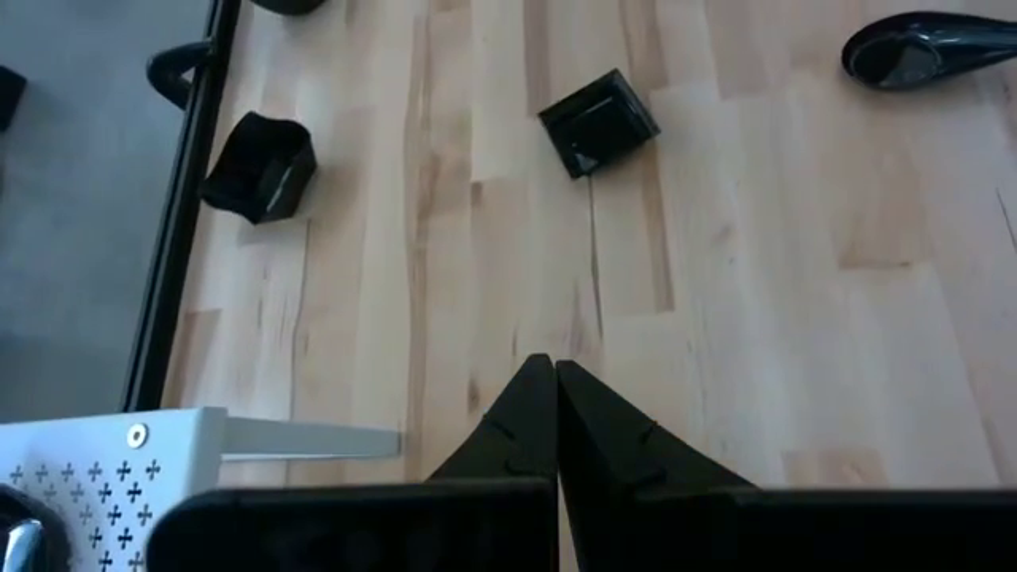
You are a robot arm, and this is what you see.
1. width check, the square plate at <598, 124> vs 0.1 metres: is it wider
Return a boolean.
False
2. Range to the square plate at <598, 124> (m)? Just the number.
0.338
